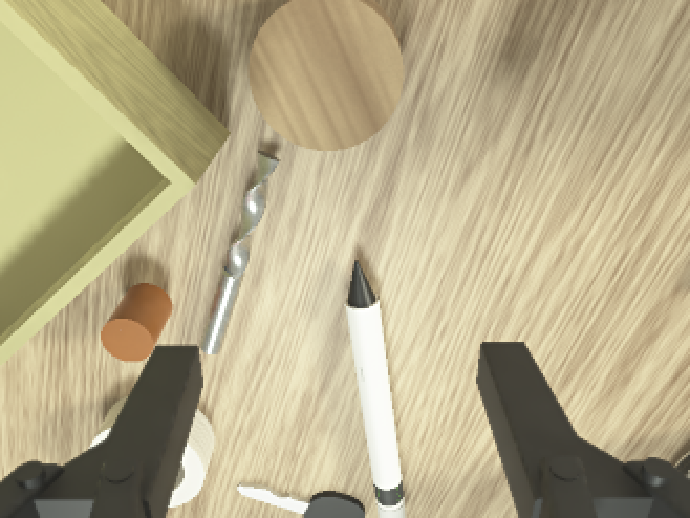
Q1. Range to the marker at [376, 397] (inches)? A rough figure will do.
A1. about 9 in

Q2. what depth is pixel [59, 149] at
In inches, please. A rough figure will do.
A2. about 8 in

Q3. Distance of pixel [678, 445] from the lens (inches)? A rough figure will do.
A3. about 10 in

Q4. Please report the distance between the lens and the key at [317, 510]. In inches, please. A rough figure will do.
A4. about 11 in

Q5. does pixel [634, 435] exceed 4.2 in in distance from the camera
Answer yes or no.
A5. yes

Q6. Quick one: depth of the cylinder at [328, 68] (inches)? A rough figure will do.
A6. about 7 in

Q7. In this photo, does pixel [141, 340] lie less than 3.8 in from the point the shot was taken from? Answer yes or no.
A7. no

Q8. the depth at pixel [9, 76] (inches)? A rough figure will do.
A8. about 8 in

